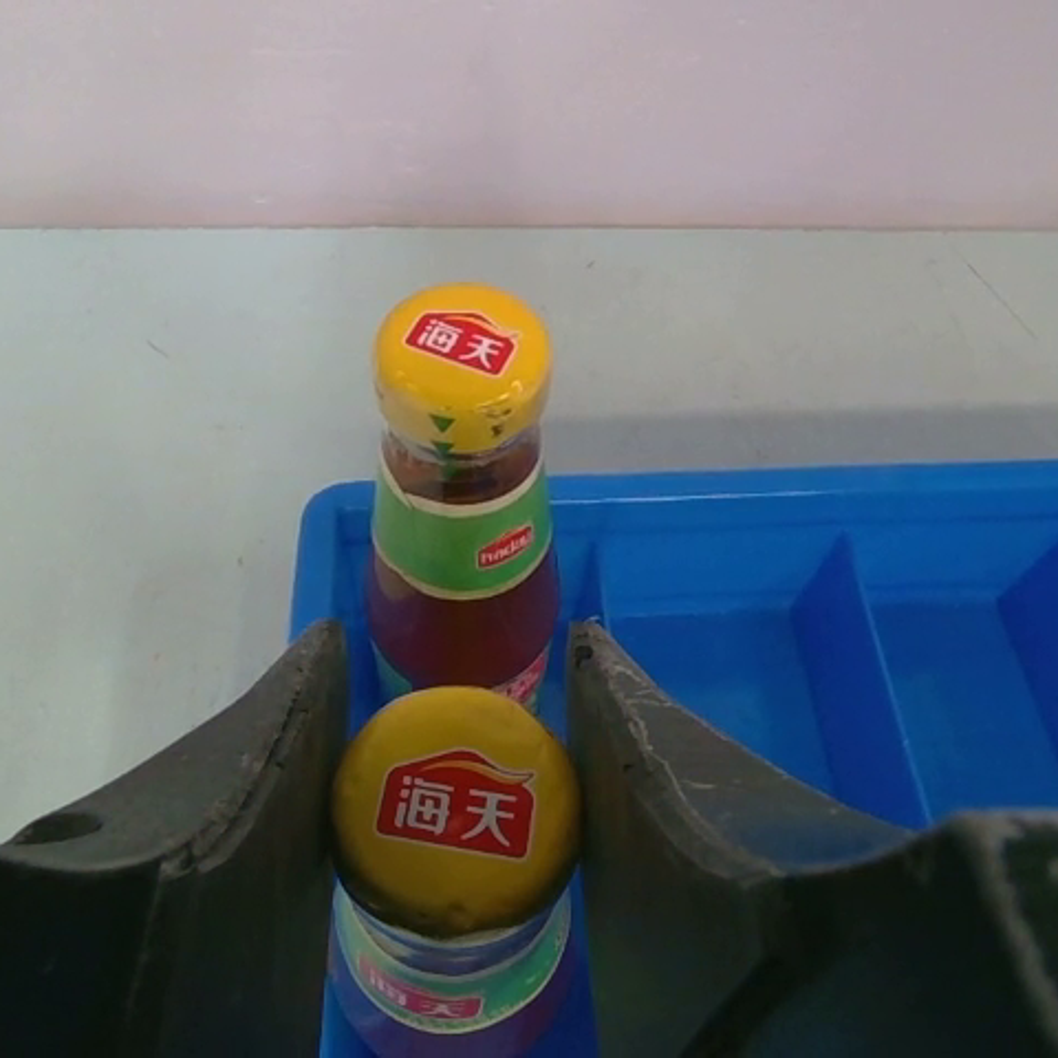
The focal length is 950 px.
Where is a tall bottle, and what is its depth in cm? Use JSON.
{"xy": [461, 574], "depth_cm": 20.8}
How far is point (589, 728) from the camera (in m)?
0.11
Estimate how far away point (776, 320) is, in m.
0.44
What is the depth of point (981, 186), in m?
0.47
